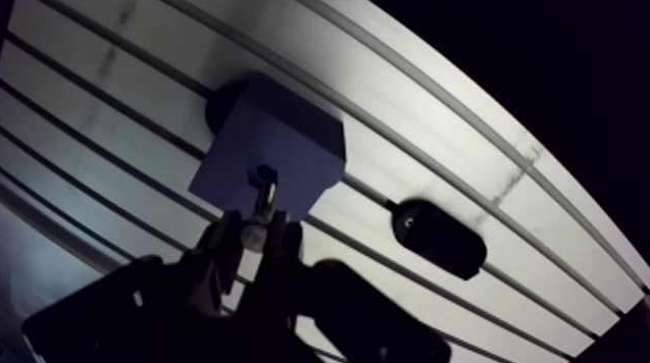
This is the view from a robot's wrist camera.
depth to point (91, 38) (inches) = 10.3
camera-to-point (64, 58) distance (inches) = 10.6
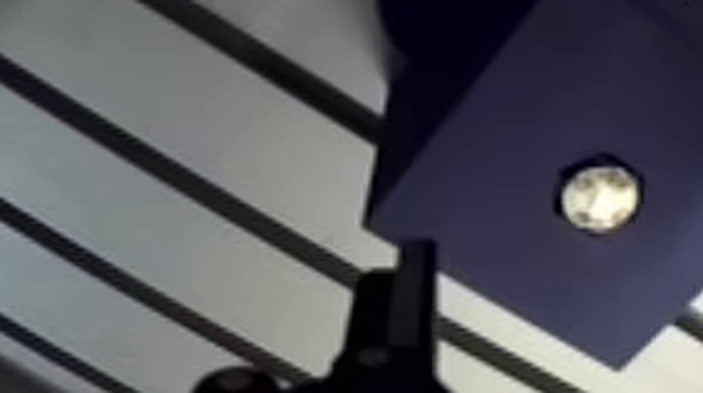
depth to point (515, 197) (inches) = 8.0
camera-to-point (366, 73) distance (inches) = 10.6
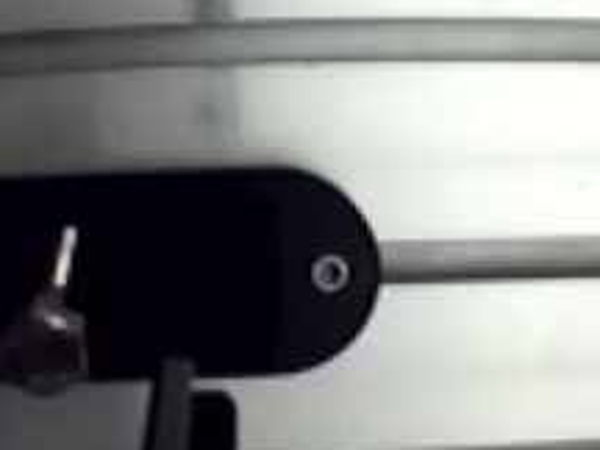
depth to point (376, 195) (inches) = 9.3
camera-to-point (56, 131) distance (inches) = 9.1
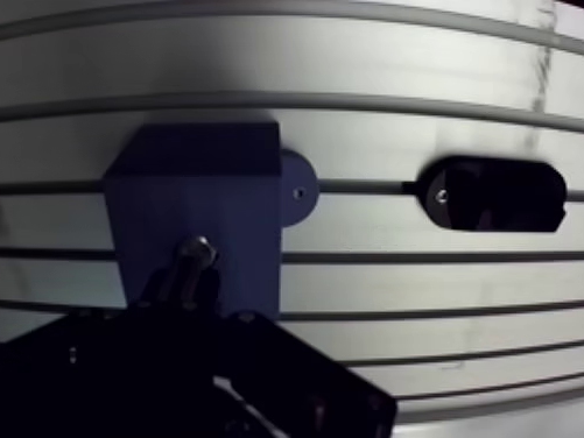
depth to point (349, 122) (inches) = 9.3
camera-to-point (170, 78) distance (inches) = 8.6
